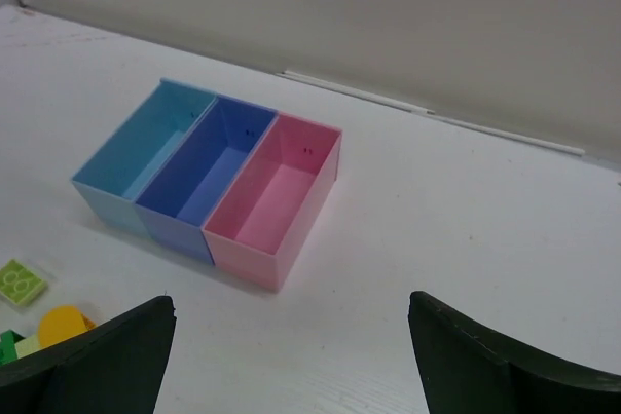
If you had to move the light blue bin at <110, 182> by hand to line it up with the gripper, which sideways direction in the image would you move it?
right
Find the light blue bin at <110, 182> in the image. Is the small green brick at <16, 283> to the right or left of it?
left
The small green brick at <16, 283> remains still. In the picture, must the light blue bin at <110, 182> travel down or up to get to it?
down
